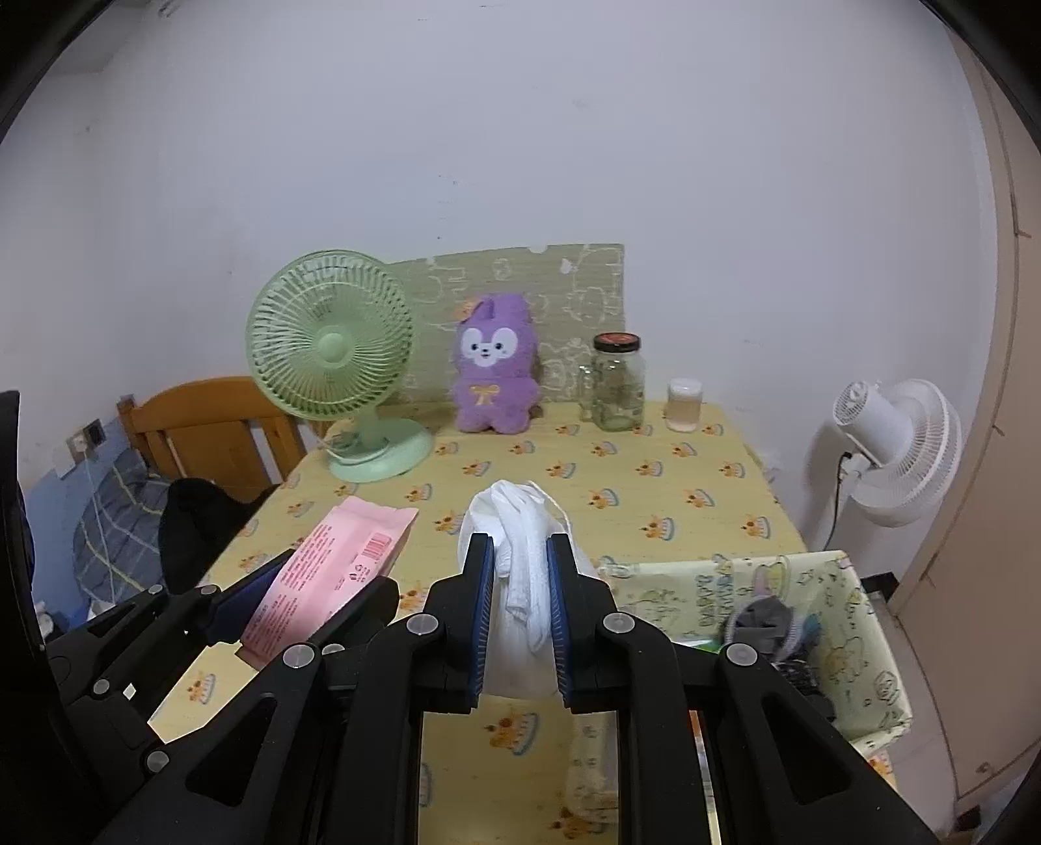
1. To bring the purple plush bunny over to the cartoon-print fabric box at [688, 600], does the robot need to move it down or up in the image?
Down
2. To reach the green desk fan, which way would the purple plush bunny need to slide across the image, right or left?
Left
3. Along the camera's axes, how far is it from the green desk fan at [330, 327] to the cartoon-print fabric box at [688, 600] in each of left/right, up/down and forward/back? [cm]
32.5 centimeters right, 23.8 centimeters down, 15.4 centimeters back
